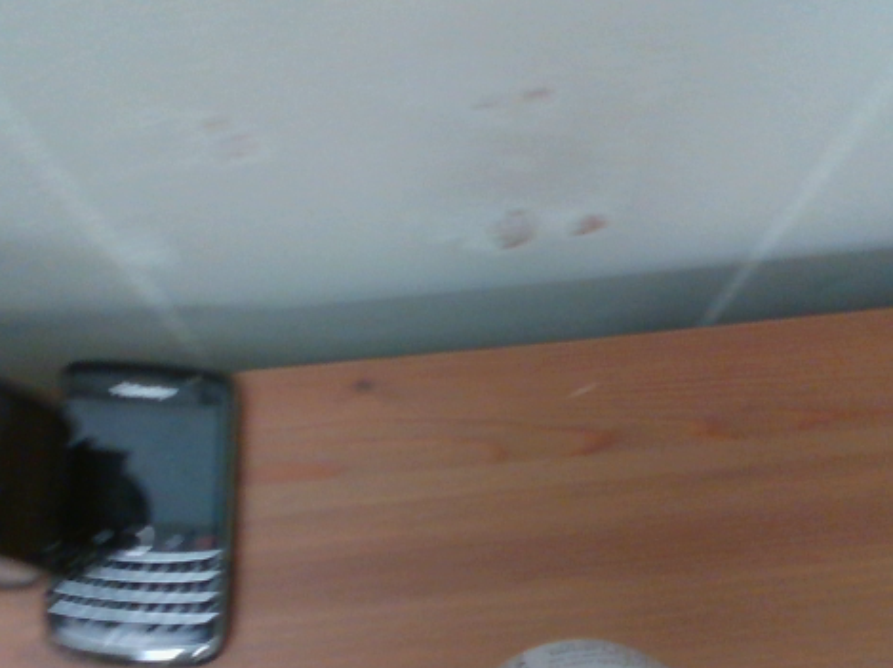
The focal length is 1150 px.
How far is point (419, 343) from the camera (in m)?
0.55
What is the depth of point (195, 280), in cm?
46.0
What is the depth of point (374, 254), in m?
0.45
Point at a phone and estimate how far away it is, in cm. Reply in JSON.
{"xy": [153, 444], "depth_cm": 42.8}
